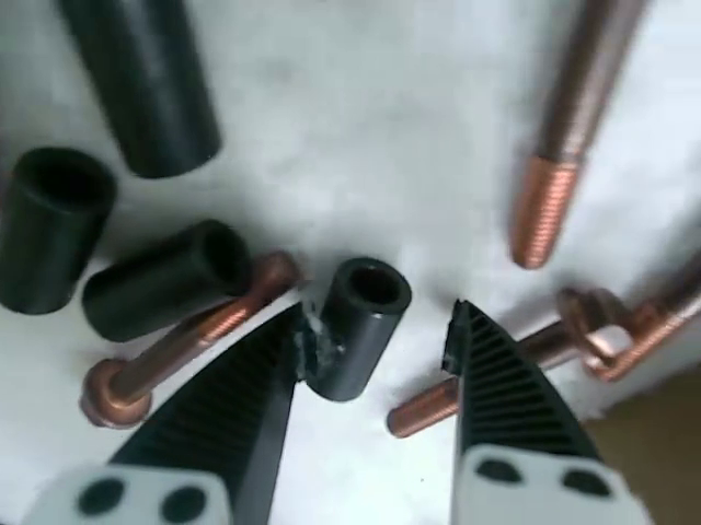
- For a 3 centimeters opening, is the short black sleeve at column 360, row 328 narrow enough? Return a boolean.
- True
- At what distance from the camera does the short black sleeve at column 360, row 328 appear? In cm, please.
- The camera is 12.3 centimeters from the short black sleeve at column 360, row 328.
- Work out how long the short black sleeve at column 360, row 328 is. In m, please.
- About 0.042 meters, I think.
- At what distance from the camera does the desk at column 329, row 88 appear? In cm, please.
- Estimated at 10.0 centimeters.
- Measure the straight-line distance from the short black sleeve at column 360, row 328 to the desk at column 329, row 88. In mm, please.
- roughly 57 millimeters
